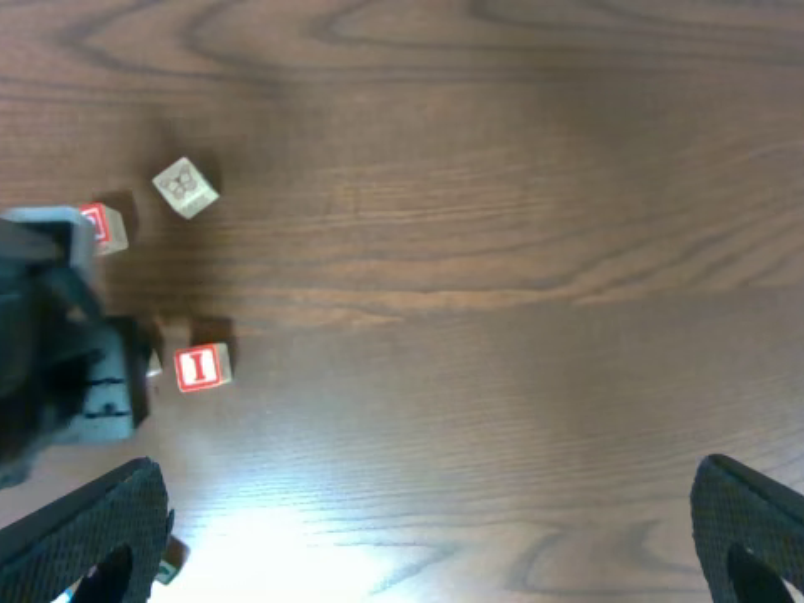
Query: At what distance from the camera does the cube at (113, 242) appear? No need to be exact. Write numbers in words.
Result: Forty centimetres
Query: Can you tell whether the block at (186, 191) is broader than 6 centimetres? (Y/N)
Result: N
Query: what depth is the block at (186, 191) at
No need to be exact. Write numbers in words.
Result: Forty centimetres
